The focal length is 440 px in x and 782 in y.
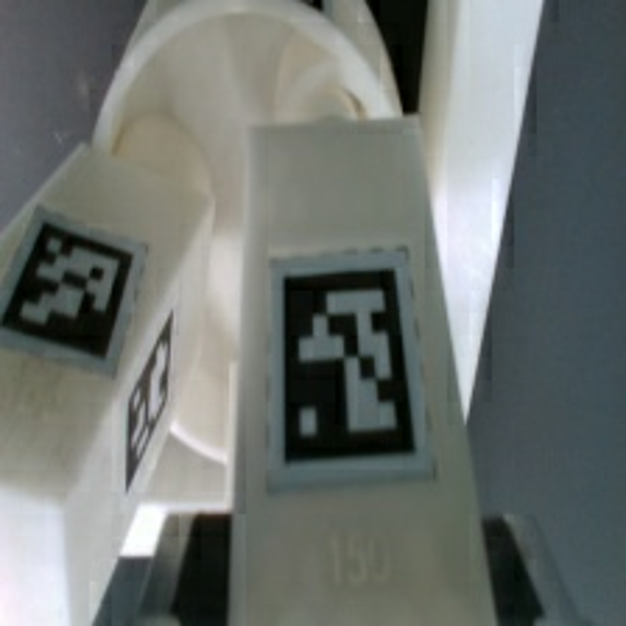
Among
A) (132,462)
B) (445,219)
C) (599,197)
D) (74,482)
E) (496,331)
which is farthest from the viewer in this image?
(496,331)

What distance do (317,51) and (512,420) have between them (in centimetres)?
14.7

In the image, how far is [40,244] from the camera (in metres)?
0.097

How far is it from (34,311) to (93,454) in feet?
0.073

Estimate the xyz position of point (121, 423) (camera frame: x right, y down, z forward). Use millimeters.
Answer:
(-42, 14, 94)

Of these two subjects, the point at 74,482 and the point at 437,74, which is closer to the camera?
the point at 74,482

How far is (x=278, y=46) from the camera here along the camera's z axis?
125mm

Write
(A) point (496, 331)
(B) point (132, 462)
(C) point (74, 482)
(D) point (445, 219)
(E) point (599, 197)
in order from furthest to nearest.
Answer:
(A) point (496, 331), (E) point (599, 197), (D) point (445, 219), (B) point (132, 462), (C) point (74, 482)

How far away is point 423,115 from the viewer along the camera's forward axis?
0.137m

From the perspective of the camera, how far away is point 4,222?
16.2 centimetres

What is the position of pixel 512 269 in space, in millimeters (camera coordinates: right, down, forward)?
(76, -8, 173)

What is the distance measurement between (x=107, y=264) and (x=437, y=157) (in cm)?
8.6

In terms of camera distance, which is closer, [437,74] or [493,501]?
[437,74]

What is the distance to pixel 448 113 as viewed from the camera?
4.59 inches

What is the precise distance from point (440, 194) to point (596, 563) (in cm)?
19.5

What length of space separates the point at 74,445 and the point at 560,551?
24.5 centimetres

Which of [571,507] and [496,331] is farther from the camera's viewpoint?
[571,507]

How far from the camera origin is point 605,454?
0.695 feet

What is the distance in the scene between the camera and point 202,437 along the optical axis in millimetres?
163

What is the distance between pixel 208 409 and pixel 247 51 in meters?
0.077

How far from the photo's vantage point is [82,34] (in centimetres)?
13.9

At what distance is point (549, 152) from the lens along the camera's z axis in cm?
15.5

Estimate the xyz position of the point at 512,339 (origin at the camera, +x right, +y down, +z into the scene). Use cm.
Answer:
(8.2, 0.7, 18.6)
